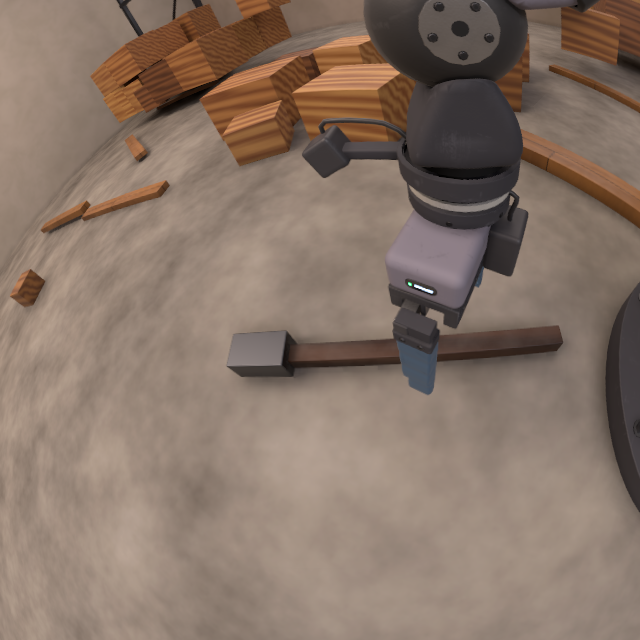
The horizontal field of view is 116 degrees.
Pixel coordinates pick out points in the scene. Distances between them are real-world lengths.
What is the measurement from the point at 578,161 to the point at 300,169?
734 millimetres

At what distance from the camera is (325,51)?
0.971m

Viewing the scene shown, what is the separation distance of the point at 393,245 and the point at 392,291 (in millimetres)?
32

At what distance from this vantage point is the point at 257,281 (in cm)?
63.3

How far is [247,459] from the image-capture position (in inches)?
17.72

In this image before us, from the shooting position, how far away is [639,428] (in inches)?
9.48

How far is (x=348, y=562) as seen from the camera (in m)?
0.333

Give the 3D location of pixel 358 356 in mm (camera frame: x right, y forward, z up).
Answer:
(56, 452, -53)

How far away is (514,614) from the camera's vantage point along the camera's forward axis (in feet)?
0.728

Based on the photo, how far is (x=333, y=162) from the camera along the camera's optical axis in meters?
0.179

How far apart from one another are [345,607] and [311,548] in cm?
10.2

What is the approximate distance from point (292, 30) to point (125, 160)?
9.598 ft

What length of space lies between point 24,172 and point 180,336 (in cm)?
337.1

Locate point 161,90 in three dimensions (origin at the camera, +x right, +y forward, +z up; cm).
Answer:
(-115.1, 166.3, 166.6)

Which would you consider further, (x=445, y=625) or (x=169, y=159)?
(x=169, y=159)

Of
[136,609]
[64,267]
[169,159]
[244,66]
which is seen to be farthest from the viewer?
[244,66]

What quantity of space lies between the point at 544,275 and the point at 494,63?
49.3cm

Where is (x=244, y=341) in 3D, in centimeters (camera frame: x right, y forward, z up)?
(-12.3, 50.2, -3.5)

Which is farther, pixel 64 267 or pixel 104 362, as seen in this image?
pixel 64 267

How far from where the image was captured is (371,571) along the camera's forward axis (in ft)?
1.044

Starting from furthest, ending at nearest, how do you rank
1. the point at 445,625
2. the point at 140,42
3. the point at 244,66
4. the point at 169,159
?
the point at 244,66, the point at 140,42, the point at 169,159, the point at 445,625

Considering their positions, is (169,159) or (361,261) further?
(169,159)

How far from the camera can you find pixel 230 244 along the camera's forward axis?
72.7cm
